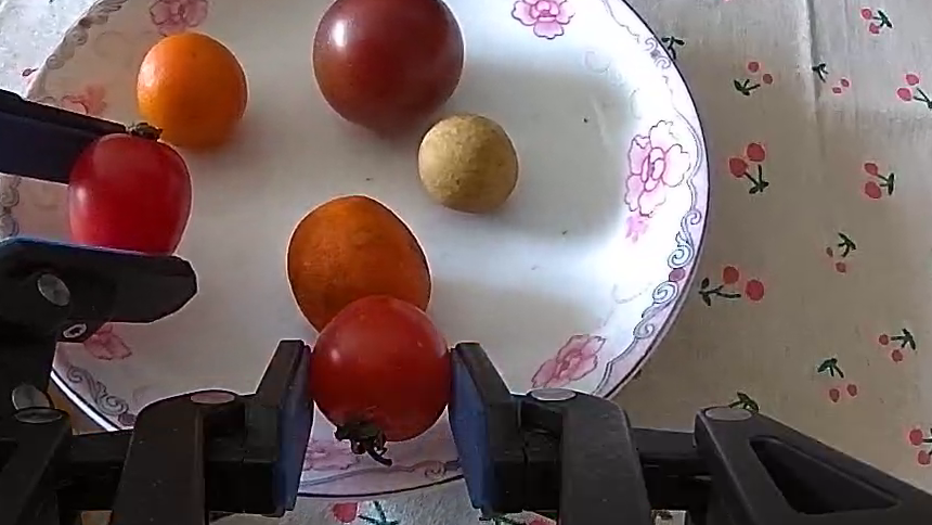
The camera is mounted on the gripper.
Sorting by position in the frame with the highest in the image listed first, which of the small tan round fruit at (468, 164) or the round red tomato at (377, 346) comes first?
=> the small tan round fruit
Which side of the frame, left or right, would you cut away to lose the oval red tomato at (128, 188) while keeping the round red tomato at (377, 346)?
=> left
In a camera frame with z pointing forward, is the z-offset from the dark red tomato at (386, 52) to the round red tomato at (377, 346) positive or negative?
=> negative
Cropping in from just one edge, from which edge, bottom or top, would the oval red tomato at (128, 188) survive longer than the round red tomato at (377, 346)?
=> bottom
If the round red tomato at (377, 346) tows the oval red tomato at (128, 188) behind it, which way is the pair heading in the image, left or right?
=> right
